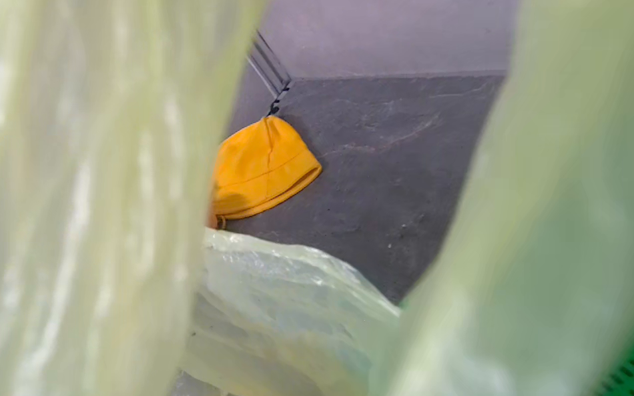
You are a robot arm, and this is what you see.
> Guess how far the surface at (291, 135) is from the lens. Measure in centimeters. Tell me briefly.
The camera sees the surface at (291, 135) at a depth of 67.4cm.
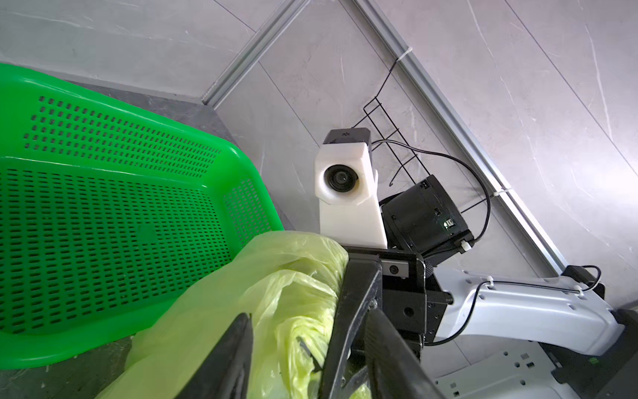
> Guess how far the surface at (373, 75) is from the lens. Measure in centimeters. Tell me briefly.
The camera sees the surface at (373, 75) at a depth of 63.1cm.
